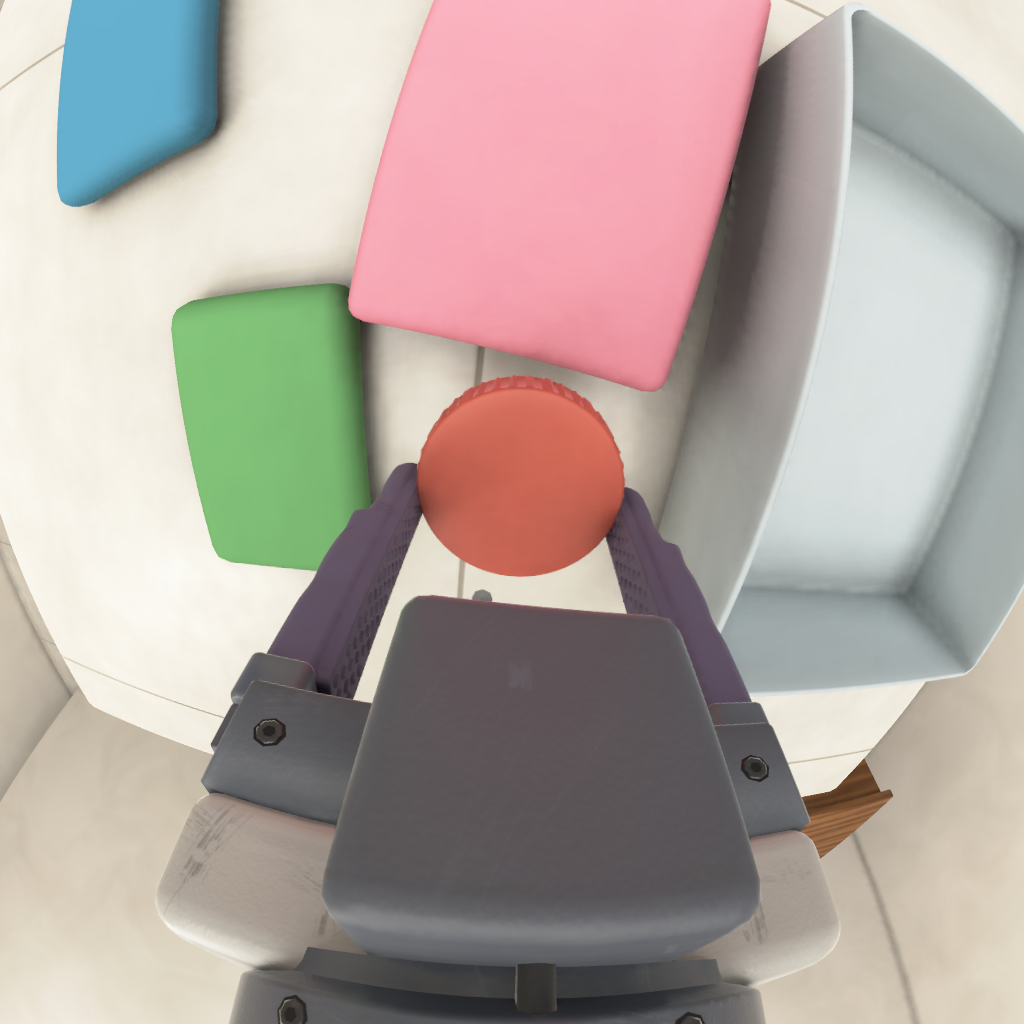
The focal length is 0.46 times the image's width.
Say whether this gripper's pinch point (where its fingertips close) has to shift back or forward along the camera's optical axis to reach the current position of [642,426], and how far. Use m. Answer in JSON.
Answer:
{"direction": "forward", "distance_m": 0.073}

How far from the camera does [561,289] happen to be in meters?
0.157

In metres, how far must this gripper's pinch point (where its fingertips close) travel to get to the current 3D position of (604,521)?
0.034

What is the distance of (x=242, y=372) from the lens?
0.659ft

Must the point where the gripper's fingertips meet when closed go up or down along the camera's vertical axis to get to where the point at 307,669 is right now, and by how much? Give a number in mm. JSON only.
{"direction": "down", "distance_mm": 33}

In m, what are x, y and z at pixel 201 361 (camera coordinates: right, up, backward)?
(-0.157, 0.076, -0.197)

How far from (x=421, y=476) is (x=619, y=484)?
62 millimetres

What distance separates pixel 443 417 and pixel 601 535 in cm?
6.4

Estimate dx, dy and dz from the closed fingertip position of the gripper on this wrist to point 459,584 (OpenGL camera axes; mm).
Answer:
(-34, -51, -123)

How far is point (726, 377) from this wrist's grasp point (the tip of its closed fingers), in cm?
10.9

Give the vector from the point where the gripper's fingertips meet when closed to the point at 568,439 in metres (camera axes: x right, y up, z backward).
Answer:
(0.015, 0.016, 0.029)

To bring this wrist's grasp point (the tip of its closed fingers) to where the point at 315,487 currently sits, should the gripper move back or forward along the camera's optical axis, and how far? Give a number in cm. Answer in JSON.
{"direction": "forward", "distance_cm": 6.1}

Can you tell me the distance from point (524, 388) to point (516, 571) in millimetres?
63

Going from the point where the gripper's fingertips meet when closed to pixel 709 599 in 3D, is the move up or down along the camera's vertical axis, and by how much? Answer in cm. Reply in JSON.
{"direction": "down", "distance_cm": 4.3}

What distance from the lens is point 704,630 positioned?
0.322 feet

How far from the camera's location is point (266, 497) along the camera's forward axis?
23.2 cm

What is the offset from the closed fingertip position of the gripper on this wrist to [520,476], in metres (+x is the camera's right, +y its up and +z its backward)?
(0.001, 0.005, 0.023)

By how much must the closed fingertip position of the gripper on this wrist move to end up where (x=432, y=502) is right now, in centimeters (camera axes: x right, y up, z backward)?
(-2.7, -0.3, 1.8)

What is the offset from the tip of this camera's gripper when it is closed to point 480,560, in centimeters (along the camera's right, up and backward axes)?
(-1.2, -2.2, 0.9)

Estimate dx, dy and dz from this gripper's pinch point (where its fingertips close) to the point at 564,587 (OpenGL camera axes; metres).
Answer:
(0.031, -0.052, -0.122)
